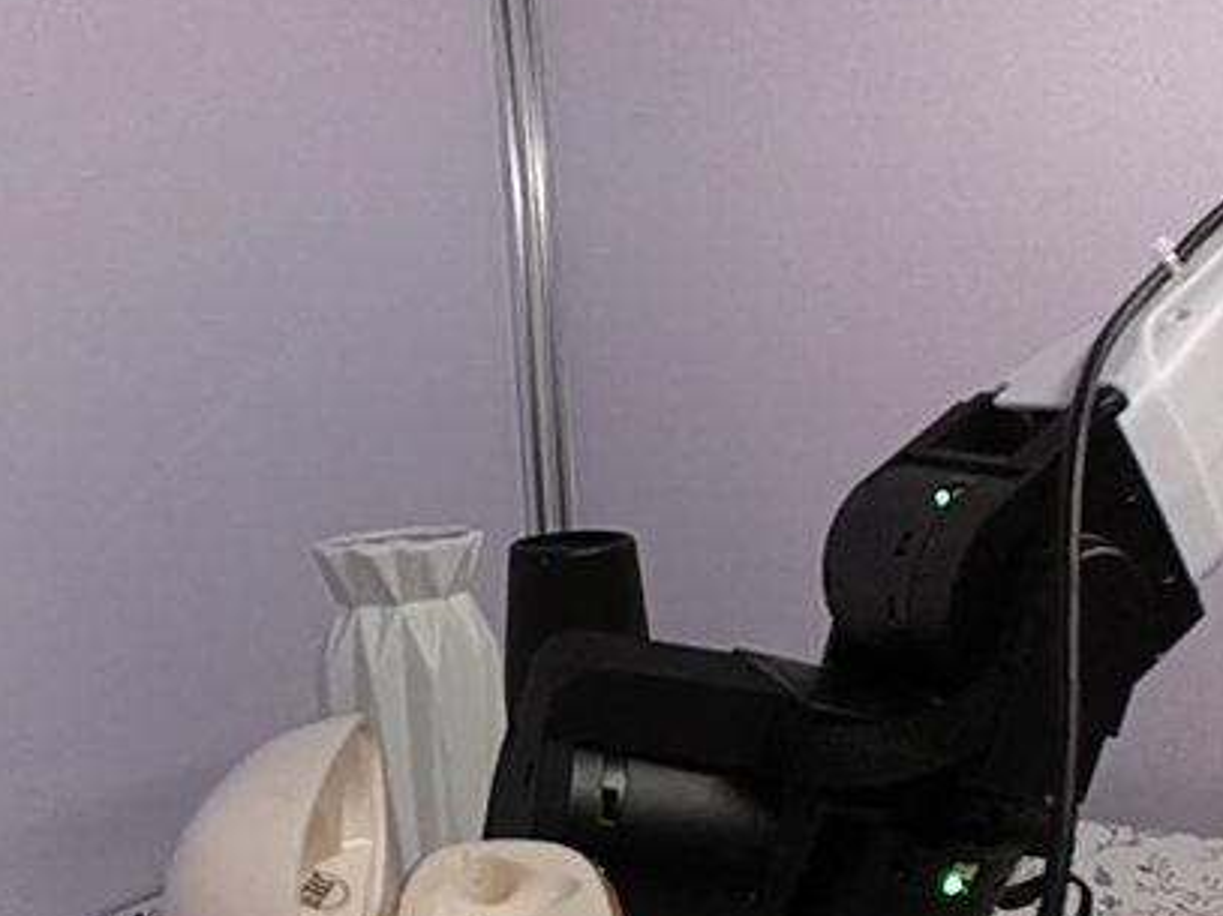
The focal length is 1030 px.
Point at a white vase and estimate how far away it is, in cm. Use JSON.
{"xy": [410, 662], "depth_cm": 40.0}
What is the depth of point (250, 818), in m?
0.086
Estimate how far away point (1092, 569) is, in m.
0.176
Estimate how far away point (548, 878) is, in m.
0.100
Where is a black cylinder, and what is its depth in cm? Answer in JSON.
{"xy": [578, 578], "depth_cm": 54.8}
